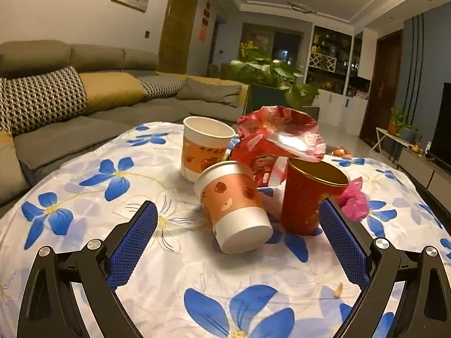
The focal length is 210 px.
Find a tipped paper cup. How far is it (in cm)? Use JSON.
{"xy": [234, 206], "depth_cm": 18.1}
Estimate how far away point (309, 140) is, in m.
0.22
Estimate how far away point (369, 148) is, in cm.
304.6
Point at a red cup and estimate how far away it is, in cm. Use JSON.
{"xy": [308, 197], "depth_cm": 20.8}
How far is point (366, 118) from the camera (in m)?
3.73
